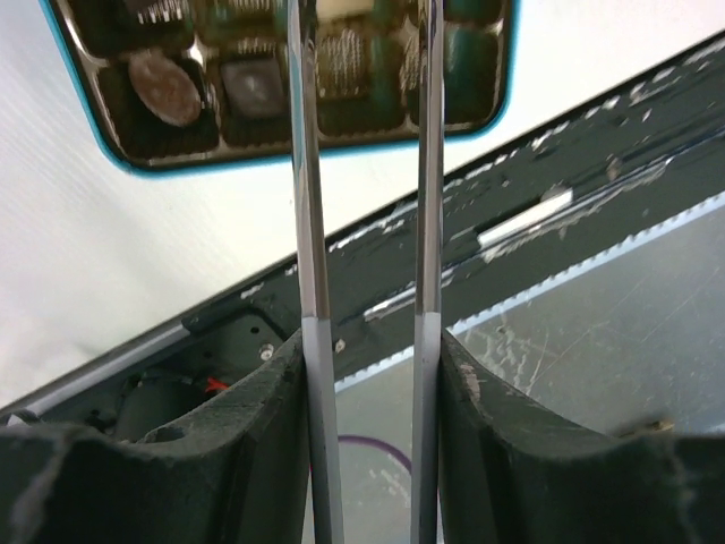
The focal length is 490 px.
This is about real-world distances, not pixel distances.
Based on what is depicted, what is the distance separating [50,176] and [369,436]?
12.82 inches

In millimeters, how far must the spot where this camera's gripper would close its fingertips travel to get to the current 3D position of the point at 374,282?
198

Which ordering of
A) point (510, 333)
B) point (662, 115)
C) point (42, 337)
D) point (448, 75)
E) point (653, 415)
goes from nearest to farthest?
point (448, 75)
point (662, 115)
point (42, 337)
point (510, 333)
point (653, 415)

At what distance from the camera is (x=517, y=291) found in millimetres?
373

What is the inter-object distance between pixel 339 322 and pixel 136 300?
138 millimetres

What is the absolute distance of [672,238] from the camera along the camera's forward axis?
1.202ft

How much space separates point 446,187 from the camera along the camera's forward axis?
1.023 feet

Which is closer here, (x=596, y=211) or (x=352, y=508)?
(x=596, y=211)

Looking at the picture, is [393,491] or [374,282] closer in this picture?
[374,282]

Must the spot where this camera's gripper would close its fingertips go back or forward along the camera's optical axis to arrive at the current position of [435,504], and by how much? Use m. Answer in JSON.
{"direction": "back", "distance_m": 0.033}

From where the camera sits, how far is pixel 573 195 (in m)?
0.330

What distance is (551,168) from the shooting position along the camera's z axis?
315 millimetres

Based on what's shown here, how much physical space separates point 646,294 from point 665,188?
0.102m

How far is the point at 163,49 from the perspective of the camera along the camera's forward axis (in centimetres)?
20.6

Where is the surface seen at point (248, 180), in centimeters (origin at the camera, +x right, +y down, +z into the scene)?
(-6.6, -5.3, 28.9)

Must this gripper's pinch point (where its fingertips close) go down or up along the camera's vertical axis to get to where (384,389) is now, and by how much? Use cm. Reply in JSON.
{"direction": "down", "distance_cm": 8.0}

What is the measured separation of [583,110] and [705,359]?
1.079 feet

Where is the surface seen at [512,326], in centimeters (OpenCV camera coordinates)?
(12.3, 4.5, 39.6)

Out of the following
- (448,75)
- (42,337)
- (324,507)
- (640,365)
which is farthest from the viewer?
(640,365)

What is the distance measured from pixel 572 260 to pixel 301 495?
31.3cm

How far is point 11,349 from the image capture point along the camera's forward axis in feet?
1.096

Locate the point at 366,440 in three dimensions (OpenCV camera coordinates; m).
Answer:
(0.004, 0.156, 0.452)

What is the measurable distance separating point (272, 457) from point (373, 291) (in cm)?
27.3

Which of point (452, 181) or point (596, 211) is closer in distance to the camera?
point (452, 181)

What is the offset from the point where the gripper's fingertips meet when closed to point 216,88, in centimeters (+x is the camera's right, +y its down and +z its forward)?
(-6.6, -9.9, 6.6)

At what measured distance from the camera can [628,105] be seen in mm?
297

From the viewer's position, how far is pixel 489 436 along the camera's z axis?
0.069 metres
